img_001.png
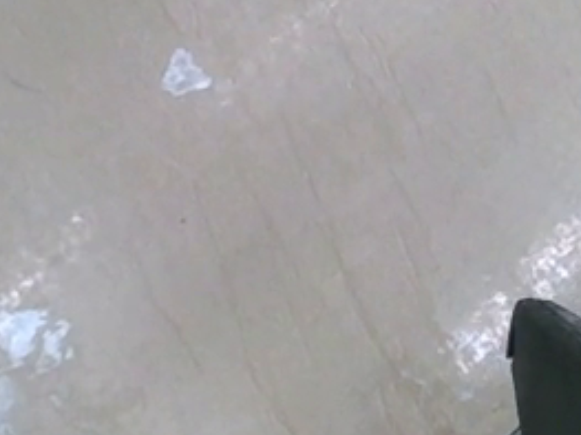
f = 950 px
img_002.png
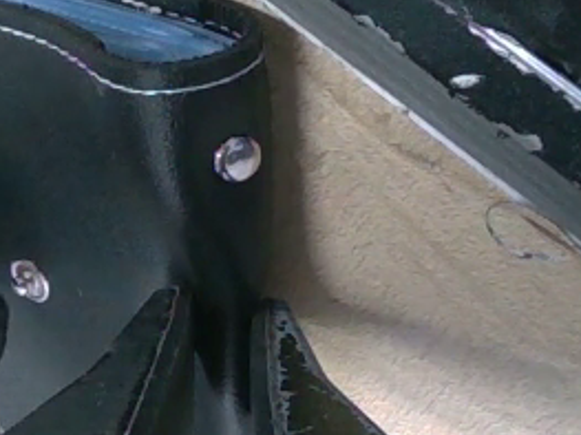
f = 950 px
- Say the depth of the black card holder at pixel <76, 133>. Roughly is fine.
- roughly 138mm
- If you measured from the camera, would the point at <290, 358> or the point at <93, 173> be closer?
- the point at <290, 358>
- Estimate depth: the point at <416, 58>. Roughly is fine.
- roughly 114mm
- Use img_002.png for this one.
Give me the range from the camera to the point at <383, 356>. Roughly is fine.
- roughly 147mm
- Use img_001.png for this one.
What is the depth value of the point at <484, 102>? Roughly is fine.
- roughly 351mm
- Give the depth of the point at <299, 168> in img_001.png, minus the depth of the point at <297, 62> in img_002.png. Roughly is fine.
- 218mm
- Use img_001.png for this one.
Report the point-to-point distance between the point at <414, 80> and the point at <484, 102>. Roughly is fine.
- roughly 28mm
